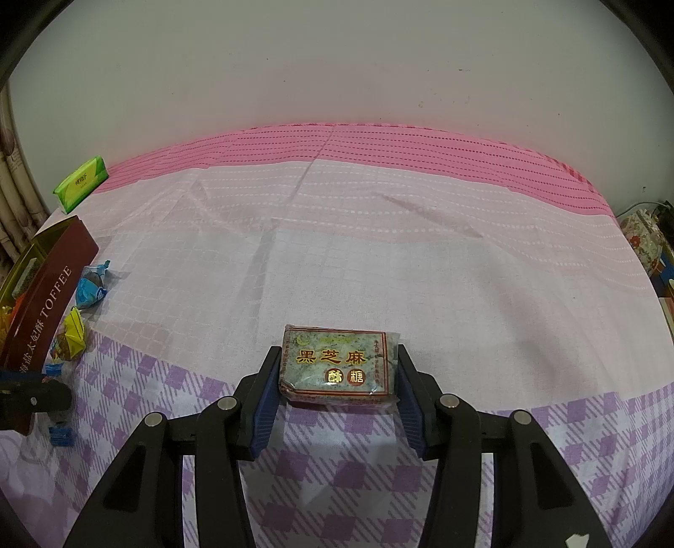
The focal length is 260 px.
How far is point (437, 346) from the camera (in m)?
0.127
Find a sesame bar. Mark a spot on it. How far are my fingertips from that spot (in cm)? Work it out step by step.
Where the fingertips would meet: at (337, 358), depth: about 12.9 cm
Sesame bar: at (337, 365), depth: about 10.0 cm
Ahead = object depth - fingertip depth = 10.0 - 12.9 = -2.9 cm
Right of the fingertips: about 0.0 cm
Down from the fingertips: about -0.5 cm
Straight-line distance = sqrt(ahead^2 + right^2 + down^2) = sqrt((-2.9)^2 + 0.0^2 + (-0.5)^2) = 2.9 cm
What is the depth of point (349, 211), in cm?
20.1
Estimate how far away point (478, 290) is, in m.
0.148
